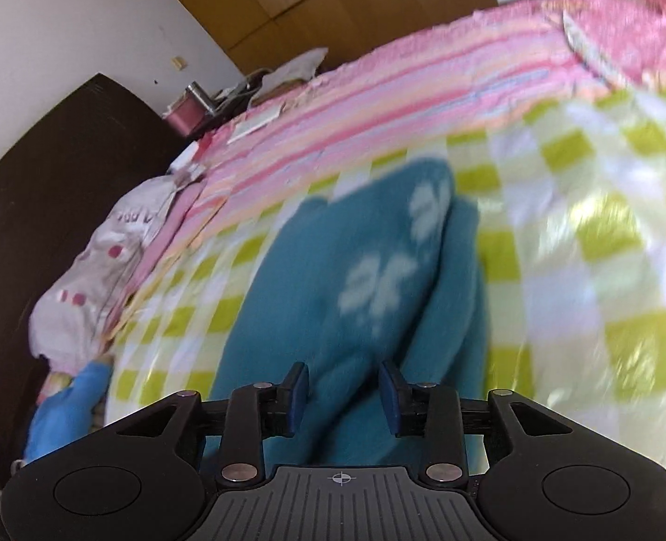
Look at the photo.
The surface at (585,241) lies at a distance from the surface at (640,338) of about 0.093 m.
The surface at (234,278) is at a depth of 0.483 m.
Comparing how far the surface at (546,156) and the surface at (82,263) are from the camera, the nearer is the surface at (546,156).
Between the surface at (198,223) and the surface at (477,417), the one closer to the camera is the surface at (477,417).
